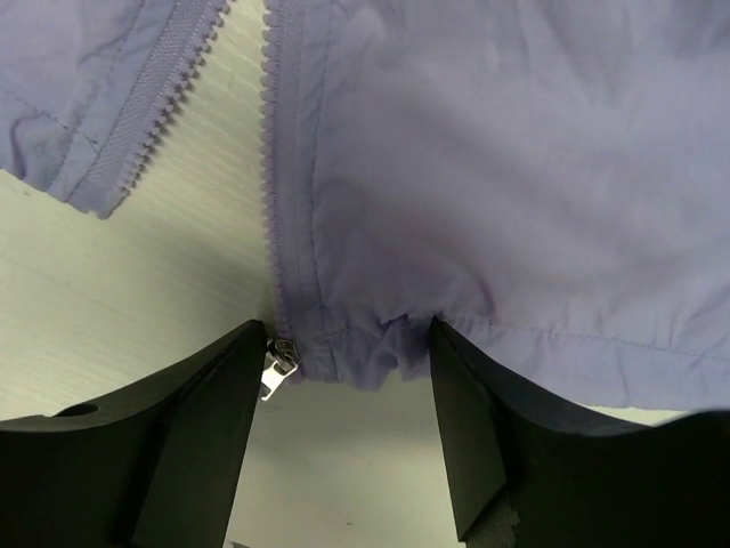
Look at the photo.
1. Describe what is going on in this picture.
A dark two-fingered gripper is at the bottom hem of a light purple garment, with some of the fabric bunched up between its fingers. The garment's zipper is open, and a metal zipper pull sits near the left finger. Part of the other side of the zipper shows at the upper left.
2. I want to know how far point [113, 80] is from the camera. Roughly is fine.
11 centimeters
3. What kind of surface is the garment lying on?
It is lying on a flat, pale, off-white surface.
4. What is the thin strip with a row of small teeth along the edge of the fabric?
It is one side of a zipper.
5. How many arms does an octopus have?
An octopus has eight arms.
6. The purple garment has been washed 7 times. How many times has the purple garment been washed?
It has been washed 7 times.
